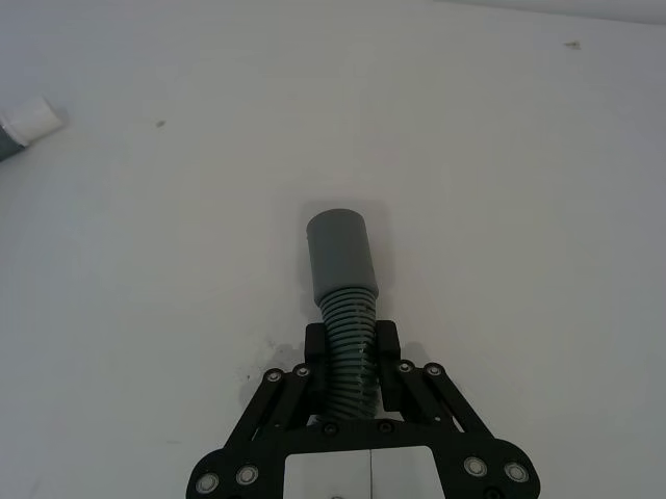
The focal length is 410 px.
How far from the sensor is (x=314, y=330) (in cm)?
16.5

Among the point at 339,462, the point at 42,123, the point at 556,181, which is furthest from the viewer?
the point at 42,123

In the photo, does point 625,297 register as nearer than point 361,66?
Yes

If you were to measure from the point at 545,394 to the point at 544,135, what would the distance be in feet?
0.463

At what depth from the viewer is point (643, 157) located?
8.61 inches

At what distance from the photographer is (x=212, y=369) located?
0.613ft

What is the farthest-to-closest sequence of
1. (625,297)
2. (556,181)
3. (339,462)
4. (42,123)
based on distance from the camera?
1. (42,123)
2. (556,181)
3. (625,297)
4. (339,462)

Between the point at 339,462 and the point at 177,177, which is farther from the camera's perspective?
the point at 177,177

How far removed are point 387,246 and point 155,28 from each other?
0.791ft

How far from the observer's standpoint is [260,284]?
8.02 inches

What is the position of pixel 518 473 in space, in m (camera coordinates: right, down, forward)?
(0.044, 0.054, 0.098)

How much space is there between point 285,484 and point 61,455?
0.138 metres

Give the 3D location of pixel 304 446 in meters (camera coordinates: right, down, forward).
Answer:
(-0.008, 0.052, 0.108)

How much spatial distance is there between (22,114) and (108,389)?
18.0cm

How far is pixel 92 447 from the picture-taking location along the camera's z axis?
0.177 m

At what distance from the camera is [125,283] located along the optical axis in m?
0.209

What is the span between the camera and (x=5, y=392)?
191mm

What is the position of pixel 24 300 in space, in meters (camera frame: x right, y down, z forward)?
(-0.160, 0.027, 0.209)

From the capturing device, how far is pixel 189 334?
0.195m

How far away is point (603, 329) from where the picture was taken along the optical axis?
0.183m

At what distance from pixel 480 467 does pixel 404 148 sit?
17.3 centimetres

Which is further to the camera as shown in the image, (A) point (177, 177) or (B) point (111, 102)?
(B) point (111, 102)

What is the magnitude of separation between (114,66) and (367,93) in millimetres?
177
